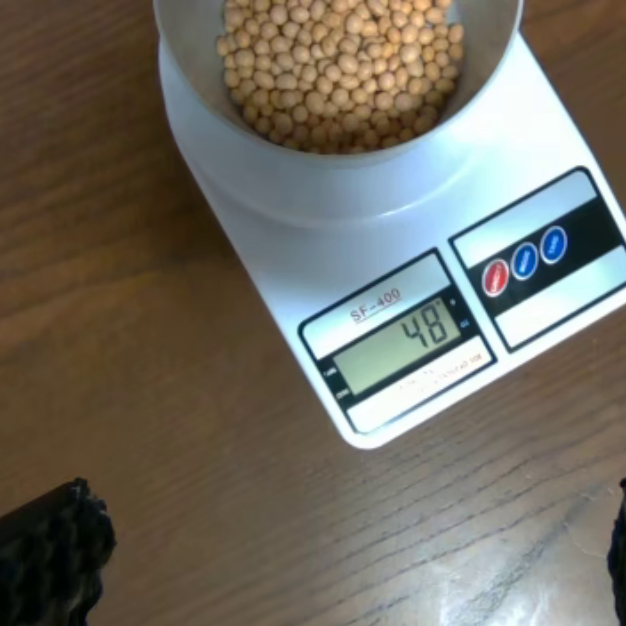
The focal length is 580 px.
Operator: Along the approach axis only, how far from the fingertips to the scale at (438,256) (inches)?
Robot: 6.3 in
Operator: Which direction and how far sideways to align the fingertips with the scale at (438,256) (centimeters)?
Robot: right by 3.1 cm
